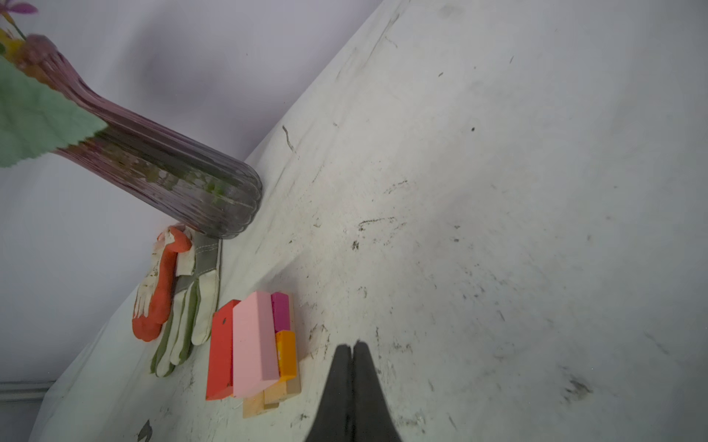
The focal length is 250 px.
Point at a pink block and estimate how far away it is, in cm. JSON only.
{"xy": [256, 373], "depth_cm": 16.1}
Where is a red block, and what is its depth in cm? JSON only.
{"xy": [219, 378], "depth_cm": 17.8}
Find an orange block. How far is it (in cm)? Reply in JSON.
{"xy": [284, 336], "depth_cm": 18.3}
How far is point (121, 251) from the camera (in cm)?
46.3
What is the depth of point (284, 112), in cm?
41.4
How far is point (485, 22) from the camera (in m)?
0.22
